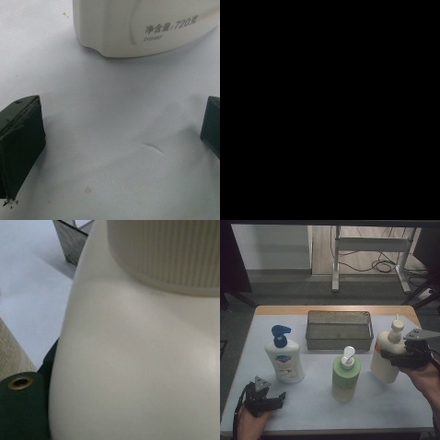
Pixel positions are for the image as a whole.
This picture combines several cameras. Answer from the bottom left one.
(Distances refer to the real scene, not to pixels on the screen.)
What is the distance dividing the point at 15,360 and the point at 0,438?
0.458 feet

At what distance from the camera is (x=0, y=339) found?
0.180m

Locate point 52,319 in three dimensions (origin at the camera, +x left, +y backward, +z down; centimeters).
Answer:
(6.9, -34.3, -1.3)

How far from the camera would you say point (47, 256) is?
0.415 m

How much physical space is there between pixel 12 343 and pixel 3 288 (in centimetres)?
21.2

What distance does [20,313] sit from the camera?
0.355m

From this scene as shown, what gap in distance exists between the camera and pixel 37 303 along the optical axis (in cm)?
36.2

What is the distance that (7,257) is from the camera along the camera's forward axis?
1.389 feet

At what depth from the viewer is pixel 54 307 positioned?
0.355 m

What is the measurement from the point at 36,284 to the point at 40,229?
0.131 metres

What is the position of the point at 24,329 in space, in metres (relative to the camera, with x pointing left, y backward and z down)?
(0.101, -0.340, -0.001)

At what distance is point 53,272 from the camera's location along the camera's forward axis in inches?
15.47

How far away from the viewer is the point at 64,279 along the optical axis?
382mm
